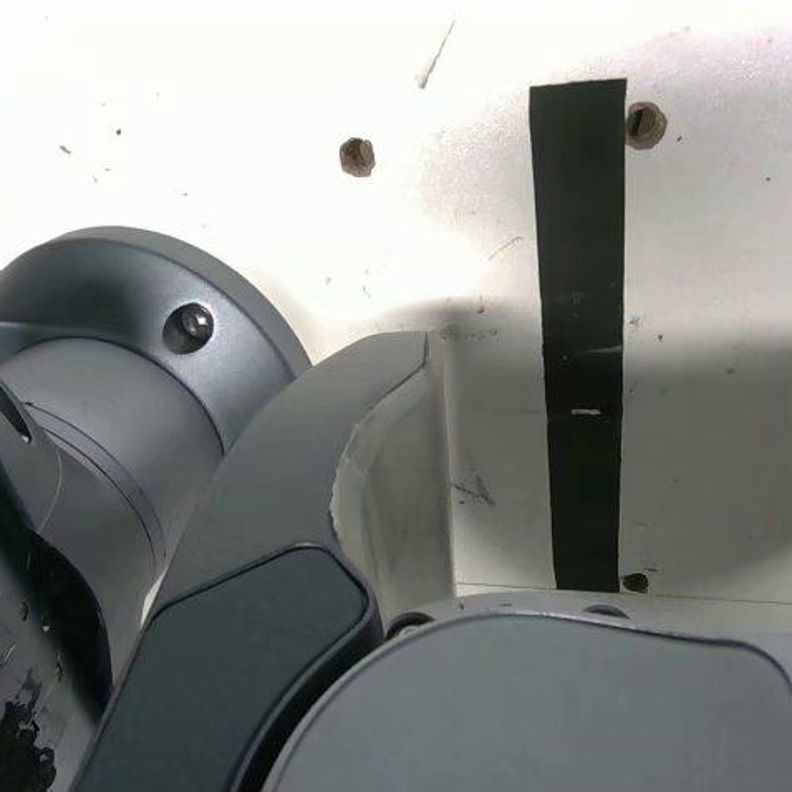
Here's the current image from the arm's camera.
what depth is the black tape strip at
Maybe 139 mm.
